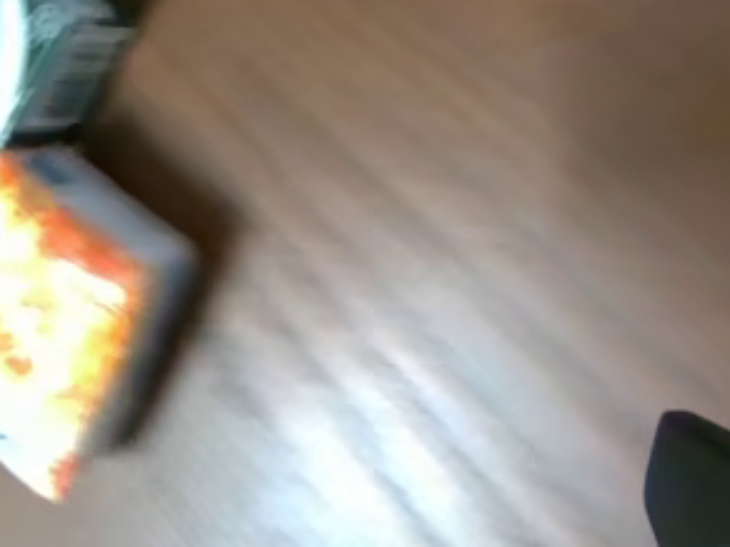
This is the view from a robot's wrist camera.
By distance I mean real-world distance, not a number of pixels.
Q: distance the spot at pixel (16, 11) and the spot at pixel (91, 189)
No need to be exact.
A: about 2 inches
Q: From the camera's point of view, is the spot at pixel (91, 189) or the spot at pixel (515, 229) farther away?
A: the spot at pixel (91, 189)
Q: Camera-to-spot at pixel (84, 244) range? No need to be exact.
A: about 7 inches
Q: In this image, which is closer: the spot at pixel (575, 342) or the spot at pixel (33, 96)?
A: the spot at pixel (575, 342)
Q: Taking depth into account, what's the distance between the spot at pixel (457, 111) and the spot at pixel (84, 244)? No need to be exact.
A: about 3 inches
